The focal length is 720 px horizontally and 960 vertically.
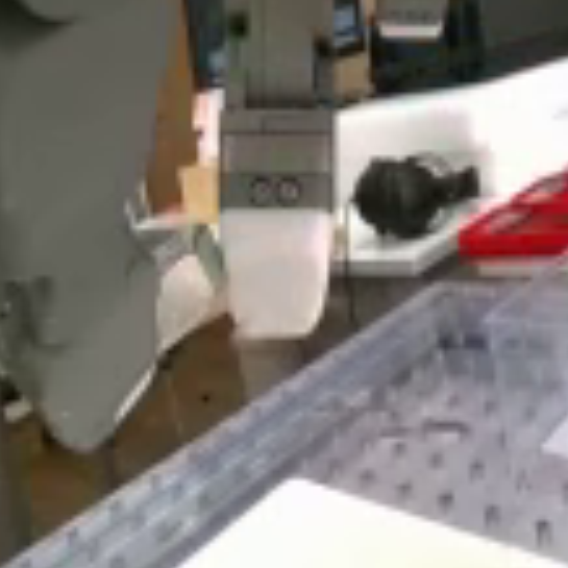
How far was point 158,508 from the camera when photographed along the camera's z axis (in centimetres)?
39.2

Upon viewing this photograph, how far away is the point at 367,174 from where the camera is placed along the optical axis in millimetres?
1064

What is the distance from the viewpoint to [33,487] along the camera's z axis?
2.809 meters

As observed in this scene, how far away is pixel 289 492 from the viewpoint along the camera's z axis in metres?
0.221

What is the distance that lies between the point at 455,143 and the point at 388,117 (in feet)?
0.513

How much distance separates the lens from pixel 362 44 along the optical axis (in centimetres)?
165.3

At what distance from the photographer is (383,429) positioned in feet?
1.305

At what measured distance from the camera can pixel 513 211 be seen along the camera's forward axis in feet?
3.134

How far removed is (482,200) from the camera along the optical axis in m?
1.139

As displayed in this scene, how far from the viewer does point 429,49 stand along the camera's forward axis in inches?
51.44

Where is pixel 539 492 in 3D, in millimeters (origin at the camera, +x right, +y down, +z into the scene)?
(110, 67, 303)

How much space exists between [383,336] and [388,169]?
547 millimetres

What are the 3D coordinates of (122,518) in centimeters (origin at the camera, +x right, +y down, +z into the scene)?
(-8.2, 9.0, 39.3)

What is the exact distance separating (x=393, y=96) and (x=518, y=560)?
1314mm

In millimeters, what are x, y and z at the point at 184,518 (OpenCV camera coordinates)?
(-49, 89, 382)
